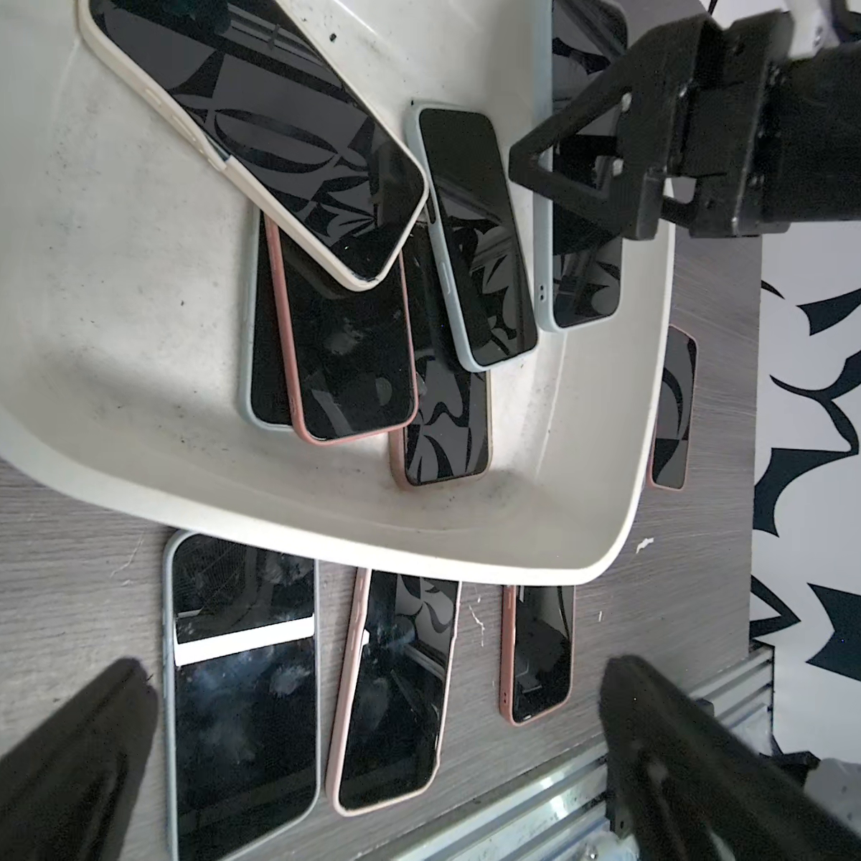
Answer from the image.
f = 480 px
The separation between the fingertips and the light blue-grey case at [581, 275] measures 23 centimetres.
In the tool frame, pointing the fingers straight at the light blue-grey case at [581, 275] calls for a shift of 11 centimetres to the right and 4 centimetres up.
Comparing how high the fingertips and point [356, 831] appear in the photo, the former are higher.
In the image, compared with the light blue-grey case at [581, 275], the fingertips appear lower.
